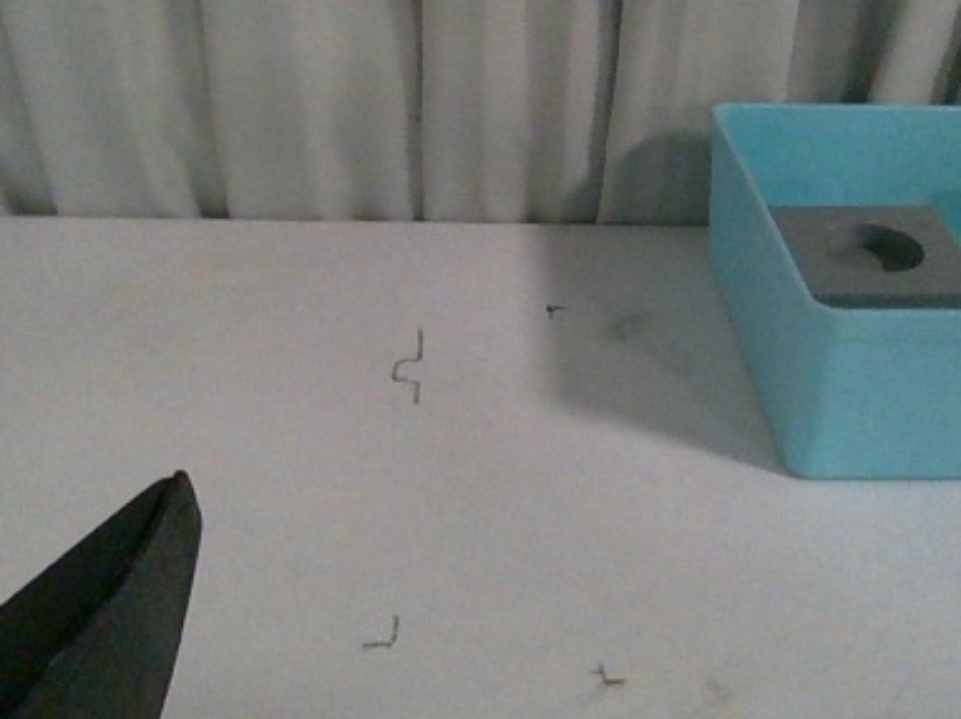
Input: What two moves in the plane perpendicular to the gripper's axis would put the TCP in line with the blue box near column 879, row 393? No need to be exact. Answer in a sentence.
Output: The in-plane displacement from the gripper axis to the blue box near column 879, row 393 amounts to 6 inches to the right and 8 inches down.
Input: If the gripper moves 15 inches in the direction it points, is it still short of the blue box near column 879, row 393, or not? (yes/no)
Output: No.
